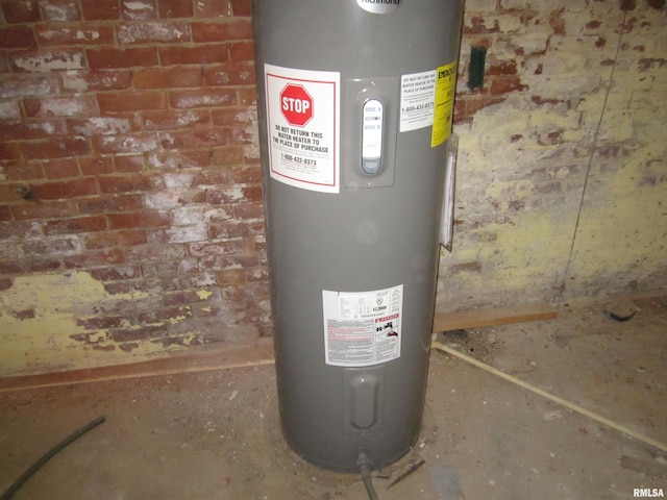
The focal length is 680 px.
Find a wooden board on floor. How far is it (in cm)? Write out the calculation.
Location: (492, 317)
Edges: (434, 323), (556, 310)
Size in the image = √((556 - 434)² + (323 - 310)²) = 123 px
True size ≈ 45.5 cm
Depth = focal length × true size / size in the image = 680 × 45.5 / 123 = 251.5 cm
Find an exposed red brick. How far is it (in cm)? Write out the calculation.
Location: (74, 34)
Edges: (36, 34), (113, 34)
Size in the image = 113 - 36 = 77 px
True size ≈ 19.7 cm
Depth = focal length × true size / size in the image = 680 × 19.7 / 77 = 174.0 cm
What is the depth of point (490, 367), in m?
2.330
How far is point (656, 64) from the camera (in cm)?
215.7
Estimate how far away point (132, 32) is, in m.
1.784
